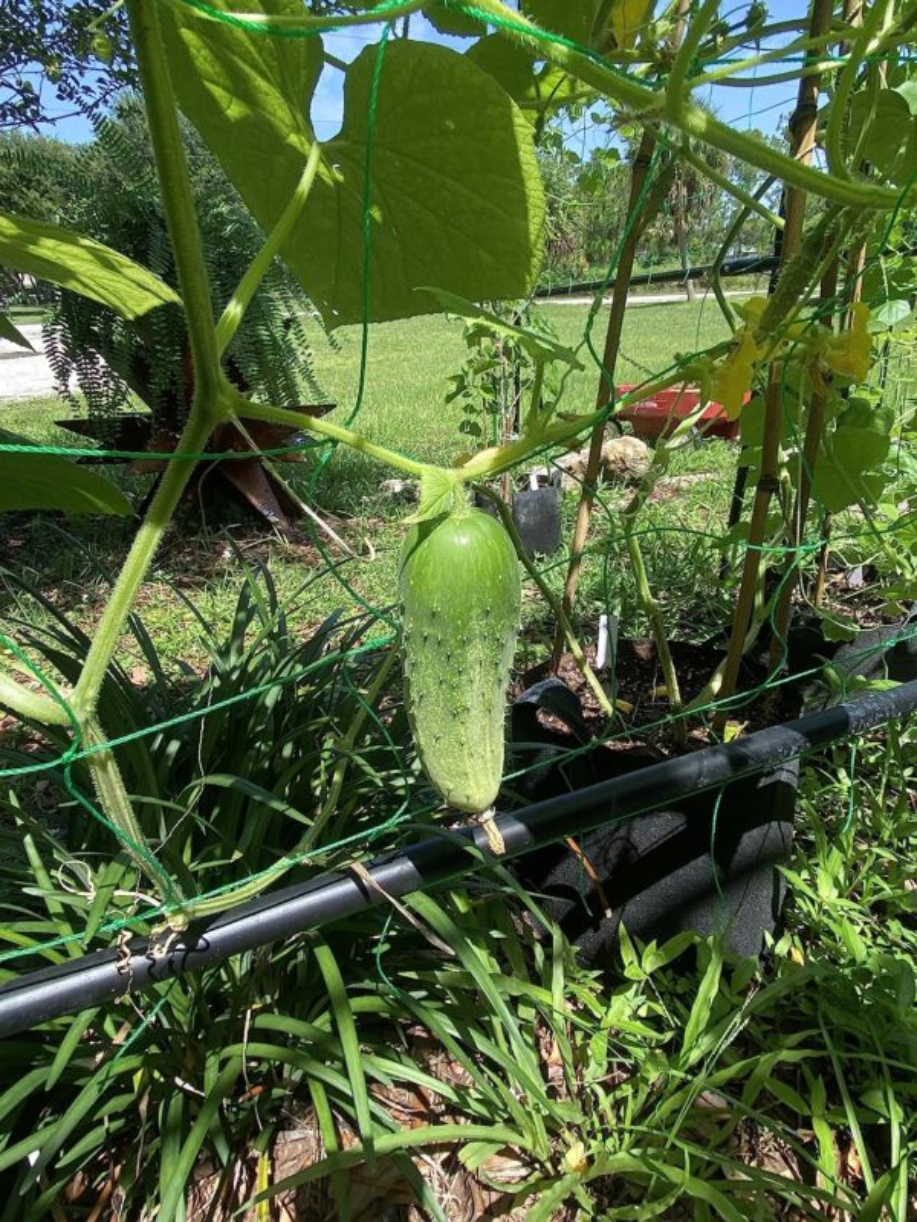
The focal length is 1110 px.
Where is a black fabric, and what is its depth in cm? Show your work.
Pixel: (650, 843)
Opposite edges: (515, 764), (778, 911)
Size in pixels = √((778 - 515)² + (911 - 764)²) = 301 px
Real size ≈ 19.3 cm
Distance = focal length × real size / size in pixels = 1110 × 19.3 / 301 = 71.2 cm
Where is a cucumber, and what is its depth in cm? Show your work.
Pixel: (460, 648)
Opposite edges: (457, 510), (460, 810)
Size in pixels = √((460 - 457)² + (810 - 510)²) = 300 px
Real size ≈ 12.0 cm
Distance = focal length × real size / size in pixels = 1110 × 12.0 / 300 = 44.4 cm
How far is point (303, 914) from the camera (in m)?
0.499
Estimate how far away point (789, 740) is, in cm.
58.8
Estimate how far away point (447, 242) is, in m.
0.535
